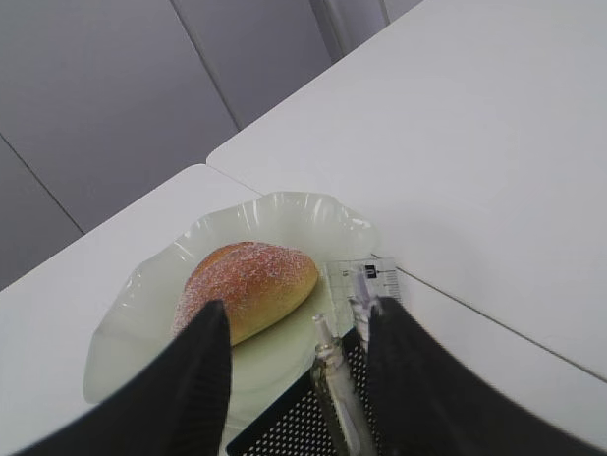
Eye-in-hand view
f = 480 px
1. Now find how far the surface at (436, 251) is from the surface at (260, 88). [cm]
It's about 89.0 cm.
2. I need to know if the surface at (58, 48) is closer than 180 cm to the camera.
Yes.
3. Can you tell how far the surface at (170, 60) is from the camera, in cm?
Depth: 102.1 cm.
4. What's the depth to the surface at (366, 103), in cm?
62.6 cm, roughly.
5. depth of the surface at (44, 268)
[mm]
It's roughly 625 mm from the lens.
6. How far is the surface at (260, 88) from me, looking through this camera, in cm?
The depth is 116.2 cm.
